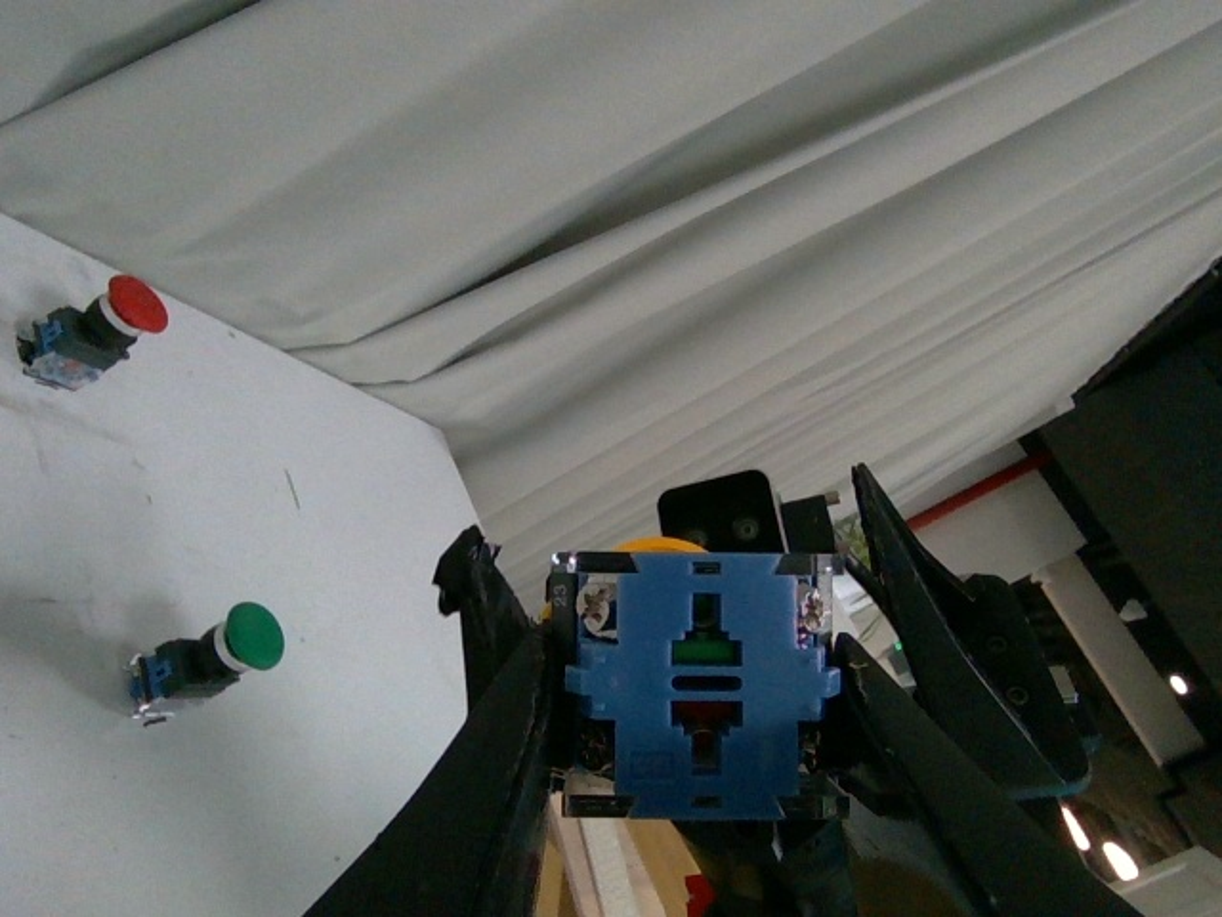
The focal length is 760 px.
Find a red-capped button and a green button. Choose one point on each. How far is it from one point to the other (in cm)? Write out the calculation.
Red-capped button: at (134, 300), depth ≈ 43.9 cm
Green button: at (252, 629), depth ≈ 39.4 cm
Gap across the image ≈ 20.3 cm
Depth gap = 43.9 - 39.4 = 4.5 cm
Distance = sqrt(gap across the image^2 + depth gap^2) = sqrt(20.3^2 + 4.5^2) = 20.8 cm
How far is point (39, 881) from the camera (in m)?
0.312
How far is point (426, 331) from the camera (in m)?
0.754
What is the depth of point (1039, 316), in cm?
140.6
